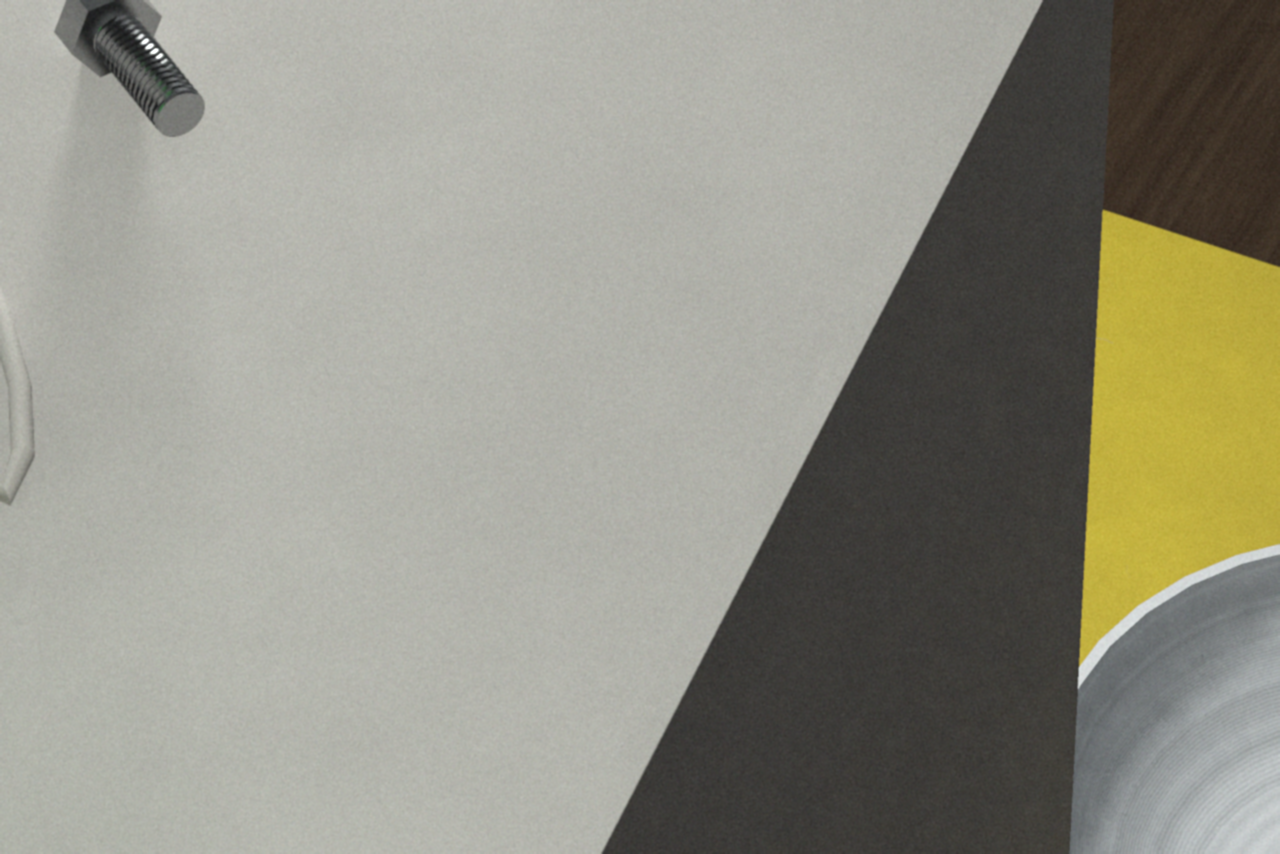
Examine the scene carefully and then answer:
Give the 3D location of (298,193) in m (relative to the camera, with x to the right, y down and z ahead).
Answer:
(-0.047, -0.032, 0.567)

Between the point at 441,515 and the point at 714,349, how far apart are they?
0.045 m

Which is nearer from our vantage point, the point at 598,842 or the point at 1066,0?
the point at 598,842

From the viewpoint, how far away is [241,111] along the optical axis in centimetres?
58.0

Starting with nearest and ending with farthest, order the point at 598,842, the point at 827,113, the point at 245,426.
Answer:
the point at 598,842, the point at 245,426, the point at 827,113

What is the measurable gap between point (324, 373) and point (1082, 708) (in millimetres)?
493

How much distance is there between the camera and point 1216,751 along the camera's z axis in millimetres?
1035

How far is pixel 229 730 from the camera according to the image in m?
0.502

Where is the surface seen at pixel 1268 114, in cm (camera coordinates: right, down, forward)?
(39.2, -19.5, 255.6)

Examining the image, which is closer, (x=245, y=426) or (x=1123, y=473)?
(x=245, y=426)

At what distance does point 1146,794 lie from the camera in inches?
40.24

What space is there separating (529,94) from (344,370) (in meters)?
0.058

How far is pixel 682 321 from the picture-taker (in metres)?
0.547

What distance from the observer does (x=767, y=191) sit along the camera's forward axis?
0.563m

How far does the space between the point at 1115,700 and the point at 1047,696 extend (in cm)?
29.5

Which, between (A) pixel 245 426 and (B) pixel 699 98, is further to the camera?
(B) pixel 699 98

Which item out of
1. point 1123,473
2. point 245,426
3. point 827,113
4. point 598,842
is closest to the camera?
point 598,842

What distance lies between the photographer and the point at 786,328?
0.545m

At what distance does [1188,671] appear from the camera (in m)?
1.033

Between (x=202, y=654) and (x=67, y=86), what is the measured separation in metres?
0.110

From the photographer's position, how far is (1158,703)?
1.028m

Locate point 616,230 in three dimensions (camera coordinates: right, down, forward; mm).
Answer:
(-3, -27, 560)

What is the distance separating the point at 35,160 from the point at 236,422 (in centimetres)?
6.1
